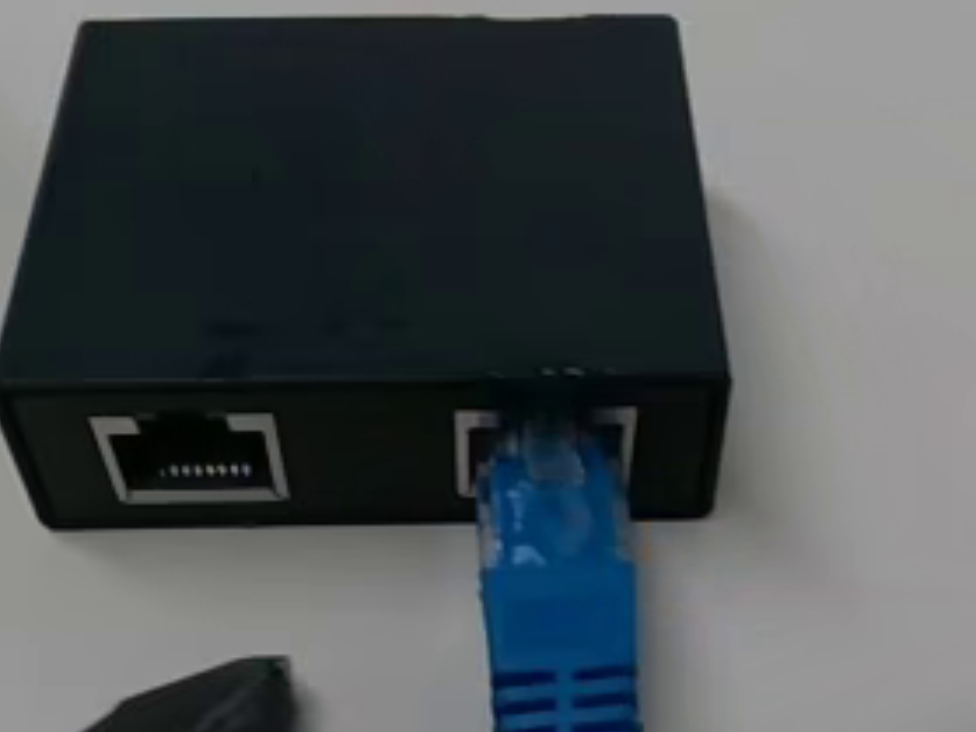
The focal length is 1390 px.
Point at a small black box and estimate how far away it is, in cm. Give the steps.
Location: (334, 243)
Edges: (20, 276), (713, 265)
Span in the image = √((713 - 20)² + (276 - 265)²) = 693 px
True span ≈ 5.6 cm
Distance from the camera = focal length × true span / span in the image = 1390 × 5.6 / 693 = 11.2 cm
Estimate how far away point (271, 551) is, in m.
0.119
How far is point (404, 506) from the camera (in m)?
0.118
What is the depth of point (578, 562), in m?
0.105
